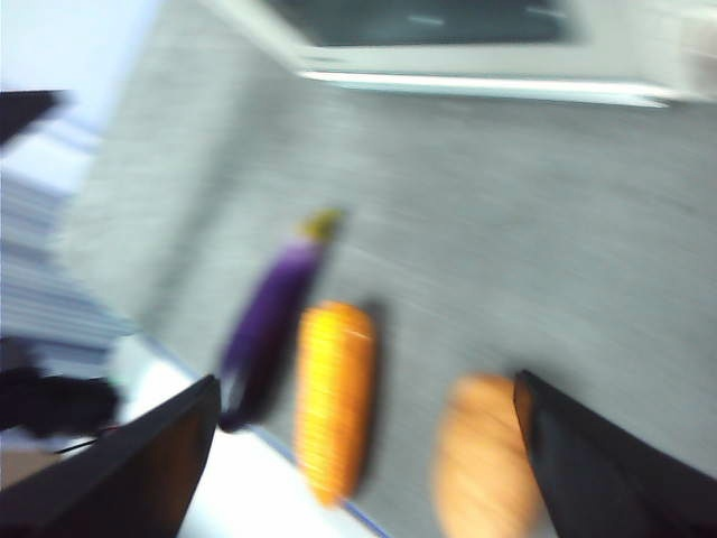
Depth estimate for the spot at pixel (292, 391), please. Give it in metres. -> 0.412 m
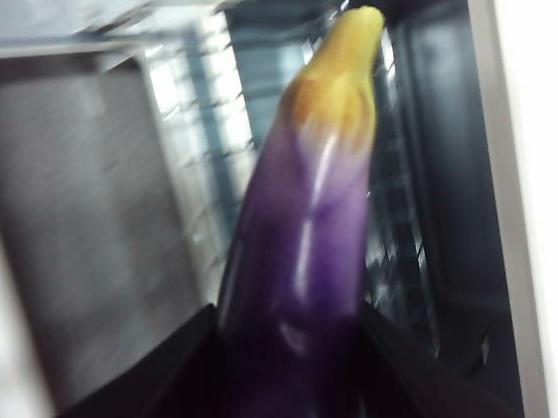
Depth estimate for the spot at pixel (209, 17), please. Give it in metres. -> 0.244 m
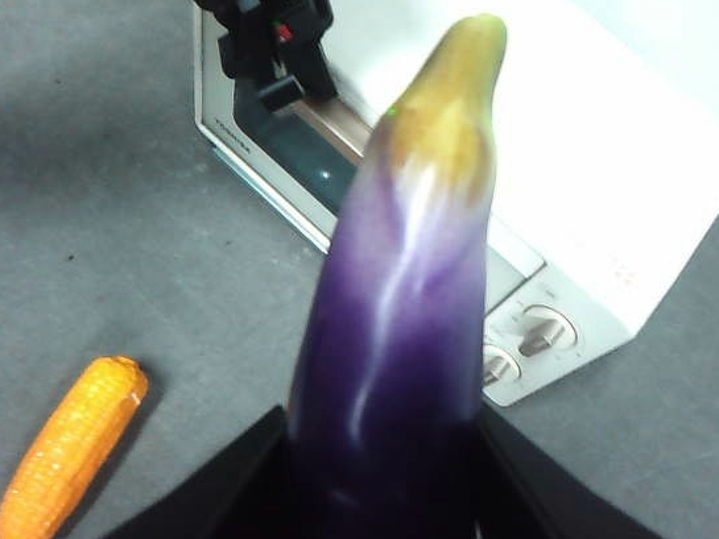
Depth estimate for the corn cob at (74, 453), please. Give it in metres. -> 0.388 m
